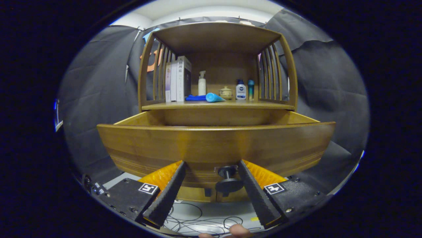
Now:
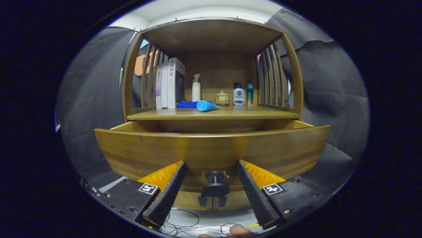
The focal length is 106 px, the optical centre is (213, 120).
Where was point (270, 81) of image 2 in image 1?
[269, 78]
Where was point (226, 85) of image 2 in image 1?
[229, 82]
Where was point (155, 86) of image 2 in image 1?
[165, 81]
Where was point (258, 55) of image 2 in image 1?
[259, 54]
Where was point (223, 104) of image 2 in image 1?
[227, 98]
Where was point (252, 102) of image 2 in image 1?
[253, 97]
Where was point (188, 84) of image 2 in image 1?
[194, 80]
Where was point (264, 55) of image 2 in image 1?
[264, 54]
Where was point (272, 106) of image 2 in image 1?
[271, 101]
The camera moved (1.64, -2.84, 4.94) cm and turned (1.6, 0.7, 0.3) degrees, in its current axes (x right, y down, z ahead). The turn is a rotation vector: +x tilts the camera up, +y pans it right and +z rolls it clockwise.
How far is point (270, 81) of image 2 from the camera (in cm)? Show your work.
Same point in image 1: (269, 78)
Lens distortion: too large to triangulate
Depth ~ 39.7 cm
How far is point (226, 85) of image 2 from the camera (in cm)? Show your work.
Same point in image 1: (229, 82)
Lens distortion: too large to triangulate
Depth ~ 55.3 cm
